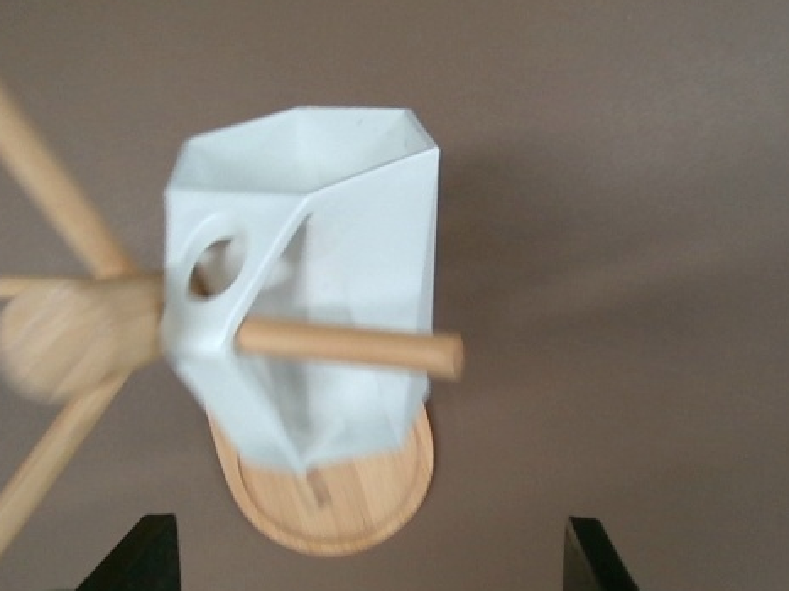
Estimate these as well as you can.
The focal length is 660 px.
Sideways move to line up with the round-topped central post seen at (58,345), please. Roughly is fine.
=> 6 centimeters to the left
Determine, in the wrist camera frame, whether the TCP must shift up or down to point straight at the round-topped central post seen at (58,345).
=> Up
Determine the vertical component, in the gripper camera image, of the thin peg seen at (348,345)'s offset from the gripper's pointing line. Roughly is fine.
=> 5 centimeters up
